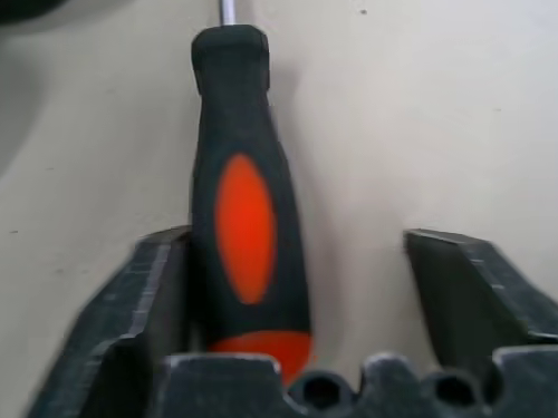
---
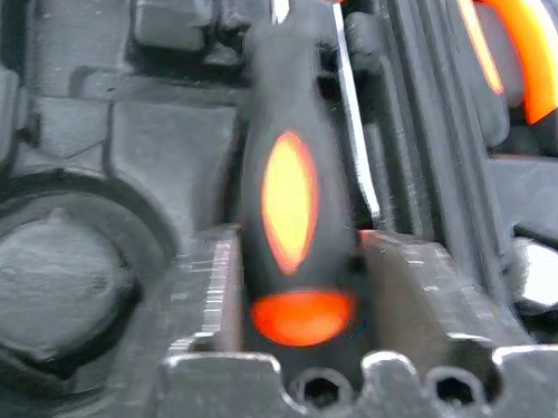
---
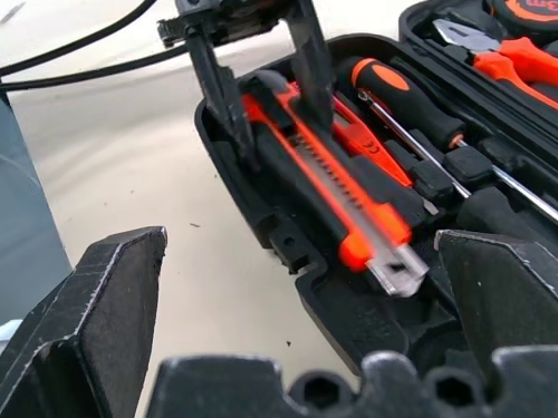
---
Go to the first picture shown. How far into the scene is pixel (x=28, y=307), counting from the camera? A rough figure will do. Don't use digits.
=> One hundred four millimetres
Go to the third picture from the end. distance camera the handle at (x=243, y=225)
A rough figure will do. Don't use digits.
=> Ninety-two millimetres
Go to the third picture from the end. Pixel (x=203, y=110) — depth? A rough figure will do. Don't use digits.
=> One hundred six millimetres
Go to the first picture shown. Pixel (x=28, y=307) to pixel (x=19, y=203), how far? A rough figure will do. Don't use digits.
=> Twenty-nine millimetres
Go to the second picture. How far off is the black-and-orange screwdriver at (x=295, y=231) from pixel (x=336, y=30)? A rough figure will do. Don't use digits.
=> Eighty-four millimetres
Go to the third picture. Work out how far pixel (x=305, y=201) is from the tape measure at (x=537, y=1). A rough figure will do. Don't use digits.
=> Two hundred twenty-eight millimetres
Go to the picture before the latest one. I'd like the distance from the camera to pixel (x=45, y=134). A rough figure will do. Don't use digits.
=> One hundred fifteen millimetres
